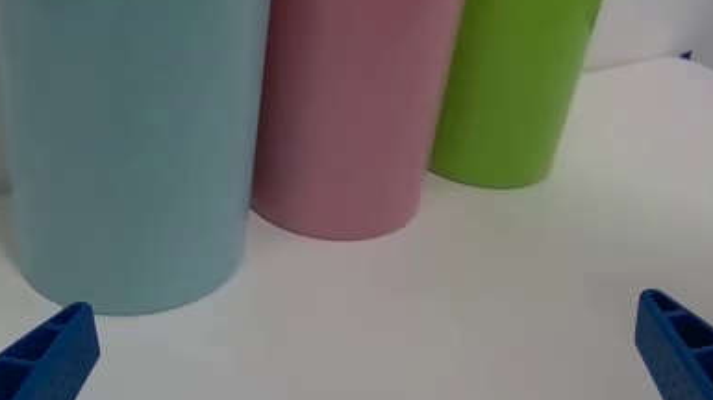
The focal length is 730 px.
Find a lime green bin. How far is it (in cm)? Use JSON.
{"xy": [532, 8], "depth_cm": 57.0}
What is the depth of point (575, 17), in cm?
58.6
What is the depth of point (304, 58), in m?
0.480
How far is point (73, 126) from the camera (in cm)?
38.4
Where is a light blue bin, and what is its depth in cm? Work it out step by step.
Pixel: (130, 75)
Edge pixels: (4, 91), (255, 123)
Apparent size = √((255 - 4)² + (123 - 91)²) = 253 px
True size ≈ 14.0 cm
Depth = focal length × true size / apparent size = 730 × 14.0 / 253 = 40.4 cm
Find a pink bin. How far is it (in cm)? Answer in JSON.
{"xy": [362, 32], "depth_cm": 46.7}
